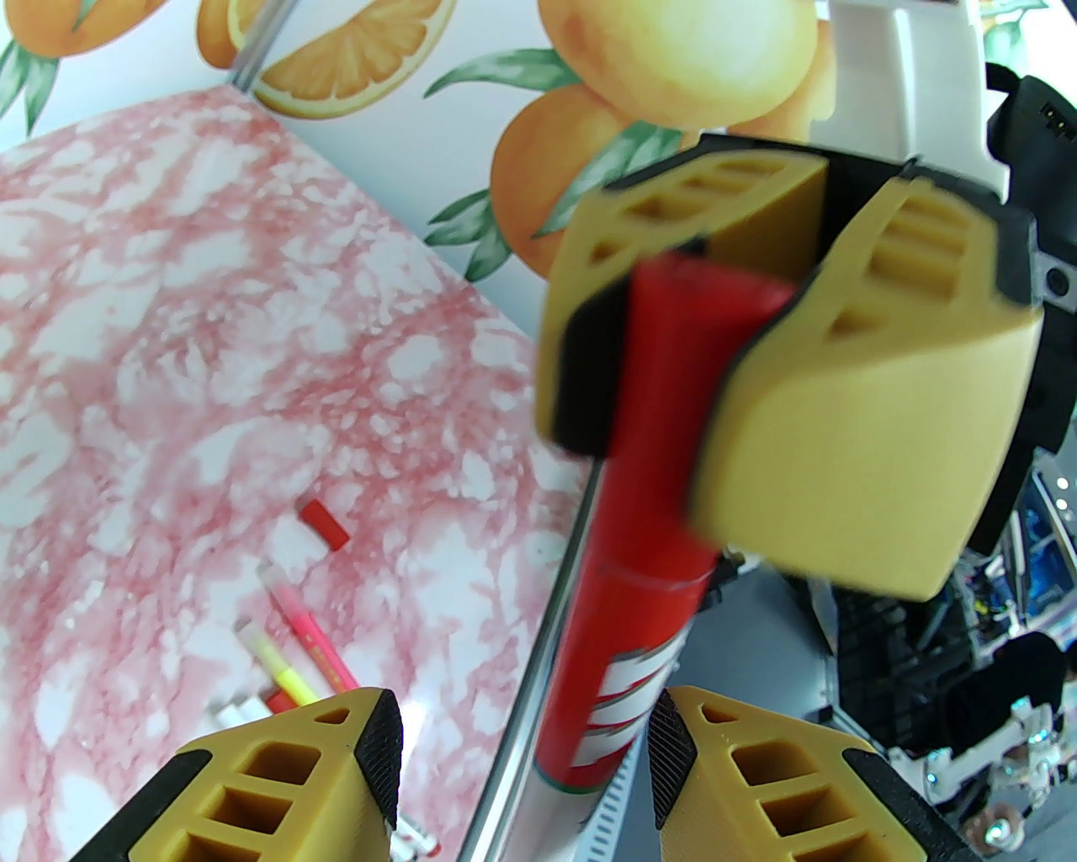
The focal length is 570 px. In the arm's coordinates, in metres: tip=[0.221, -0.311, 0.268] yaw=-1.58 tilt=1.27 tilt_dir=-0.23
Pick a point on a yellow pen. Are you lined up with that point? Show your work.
Yellow pen: pixel (256, 641)
Where the gripper would land if lowered vertically: (493, 695)
Offset right in the image ≈ 0.006 m (measured parallel to the ground, though from here the point appears left of the landing spot)
Offset up in the image ≈ 0.082 m
Image right, in the arm's axes = (cos(yaw), sin(yaw)) = (cos(-1.58), sin(-1.58)) = (-0.009, -1.000)
Image up, in the arm's axes = (-sin(yaw), cos(yaw)) = (1.000, -0.009)
Move = offset right * image right + offset up * image up = 0.006 * (-0.009, -1.000) + 0.082 * (1.000, -0.009) = (0.082, -0.007) m
Goal = tip + move = (0.221, -0.311) + (0.082, -0.007) = (0.303, -0.318) m
Distance to move = sqrt(0.082^2 + (-0.007)^2) = 0.082 m
Lined up (within 0.02 m)? 0.082 >= 0.02, so no
